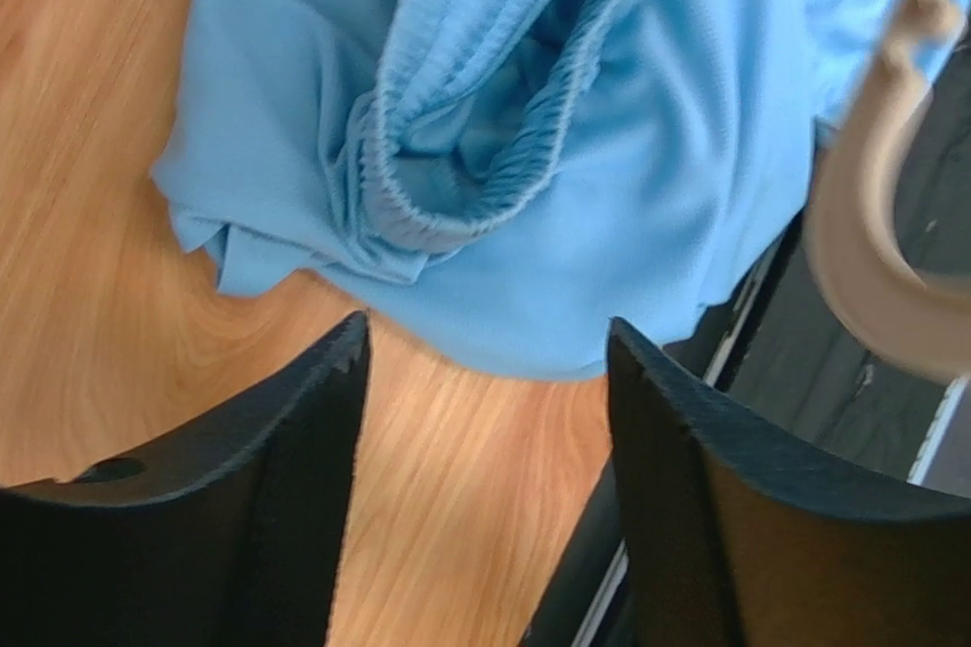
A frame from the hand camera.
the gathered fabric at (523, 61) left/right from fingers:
right 0.4 in
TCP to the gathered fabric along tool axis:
4.8 in
